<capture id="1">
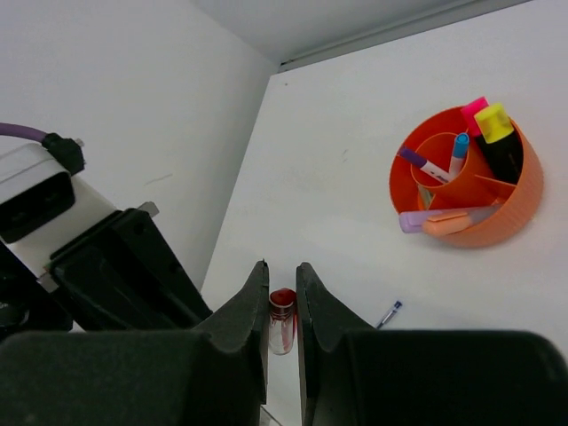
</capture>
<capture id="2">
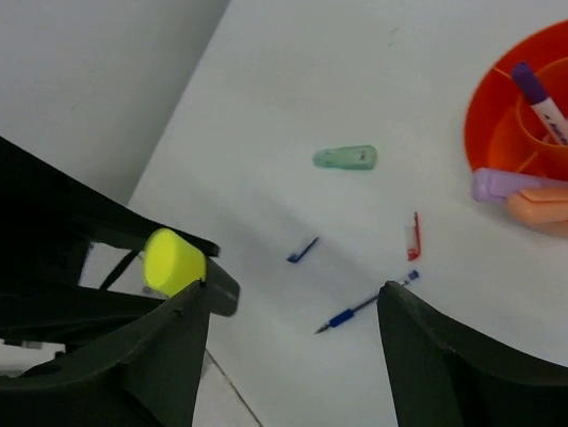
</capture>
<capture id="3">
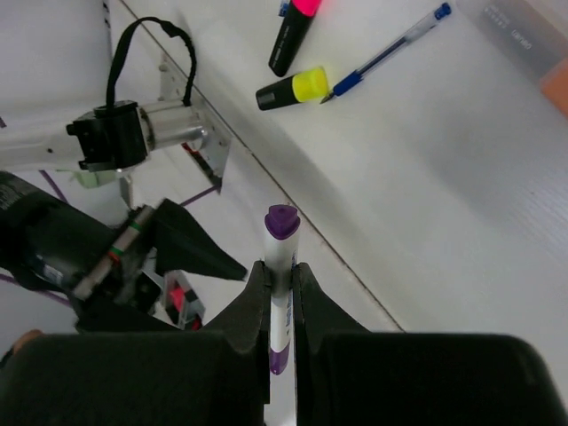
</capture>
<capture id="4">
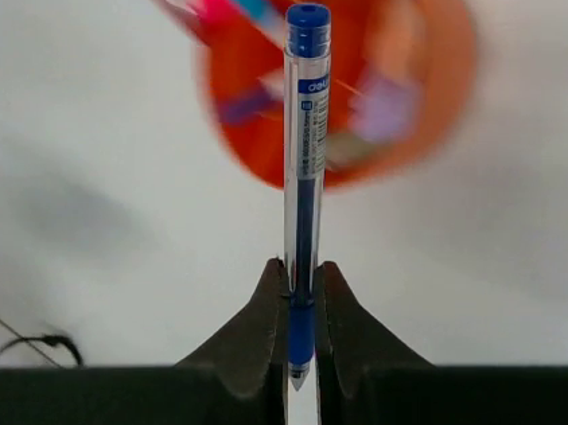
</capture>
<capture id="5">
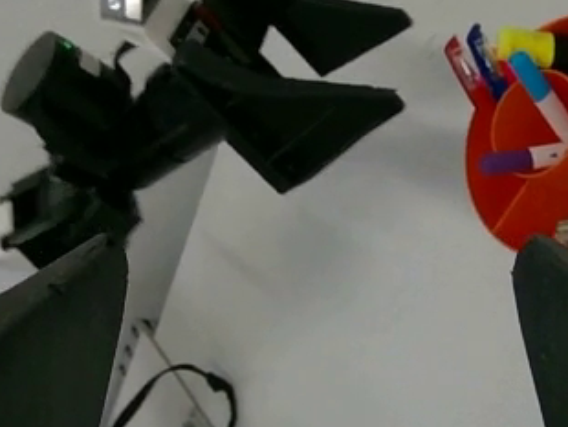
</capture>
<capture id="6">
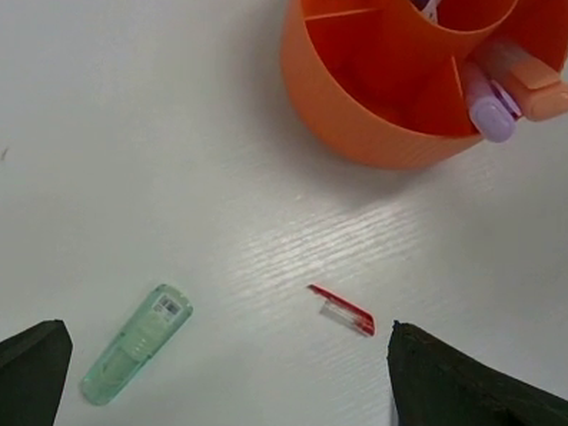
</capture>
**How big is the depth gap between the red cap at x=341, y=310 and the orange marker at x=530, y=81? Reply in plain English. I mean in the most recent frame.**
About 8.4 cm.

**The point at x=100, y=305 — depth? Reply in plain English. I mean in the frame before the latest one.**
Roughly 13.5 cm.

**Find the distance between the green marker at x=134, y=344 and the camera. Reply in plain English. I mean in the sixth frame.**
32.9 cm.

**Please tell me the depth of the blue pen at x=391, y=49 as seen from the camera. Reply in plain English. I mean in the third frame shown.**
The blue pen at x=391, y=49 sits about 26.7 cm away.

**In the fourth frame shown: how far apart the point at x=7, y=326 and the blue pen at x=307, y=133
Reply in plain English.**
Estimated: 79.0 cm.

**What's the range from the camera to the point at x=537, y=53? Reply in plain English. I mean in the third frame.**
It's roughly 19.4 cm from the lens.

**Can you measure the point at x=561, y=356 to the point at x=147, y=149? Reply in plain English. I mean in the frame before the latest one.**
Roughly 36.0 cm in a straight line.

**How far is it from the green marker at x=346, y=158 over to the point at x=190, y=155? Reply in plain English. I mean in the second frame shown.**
Just about 31.6 cm.

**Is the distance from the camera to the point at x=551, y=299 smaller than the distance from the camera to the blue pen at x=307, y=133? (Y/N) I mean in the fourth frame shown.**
N

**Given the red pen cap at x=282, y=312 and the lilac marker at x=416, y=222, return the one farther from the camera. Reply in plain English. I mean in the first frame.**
It would be the lilac marker.

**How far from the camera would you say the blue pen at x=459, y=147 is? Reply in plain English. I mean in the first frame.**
Depth: 33.8 cm.

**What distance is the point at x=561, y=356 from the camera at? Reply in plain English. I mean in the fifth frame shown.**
Maybe 12.1 cm.

